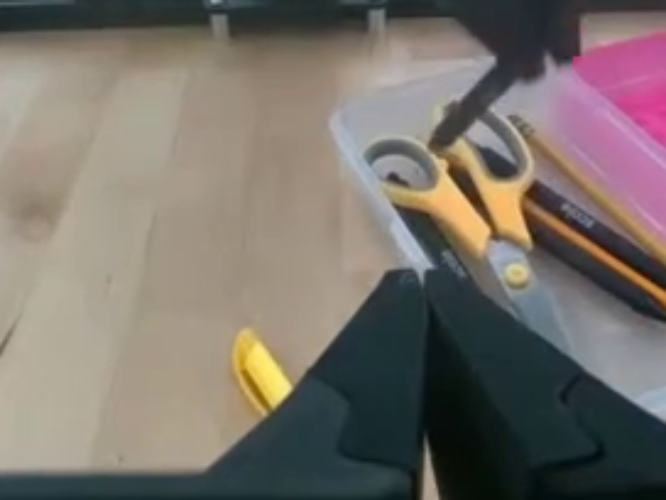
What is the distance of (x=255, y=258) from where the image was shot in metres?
0.375

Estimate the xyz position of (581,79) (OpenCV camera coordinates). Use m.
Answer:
(0.141, -0.096, 0.438)

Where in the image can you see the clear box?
(603, 273)

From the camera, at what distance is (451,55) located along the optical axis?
1.659ft

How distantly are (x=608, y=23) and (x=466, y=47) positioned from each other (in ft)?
0.344

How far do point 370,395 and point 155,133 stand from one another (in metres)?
0.406

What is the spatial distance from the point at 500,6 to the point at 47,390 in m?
0.228

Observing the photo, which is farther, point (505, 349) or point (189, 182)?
point (189, 182)

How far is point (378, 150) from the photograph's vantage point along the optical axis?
0.389m

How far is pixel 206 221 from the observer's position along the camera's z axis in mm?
396

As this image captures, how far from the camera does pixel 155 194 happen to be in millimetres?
414

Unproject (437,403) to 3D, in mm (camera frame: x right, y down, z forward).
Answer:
(12, 18, 95)

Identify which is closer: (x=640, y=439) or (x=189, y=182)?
(x=640, y=439)

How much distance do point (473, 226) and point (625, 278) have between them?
0.225 feet

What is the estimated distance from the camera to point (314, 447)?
63 mm

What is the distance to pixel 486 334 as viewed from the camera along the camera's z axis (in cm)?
8.4

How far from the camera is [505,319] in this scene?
0.289 ft

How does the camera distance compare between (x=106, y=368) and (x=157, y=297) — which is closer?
(x=106, y=368)
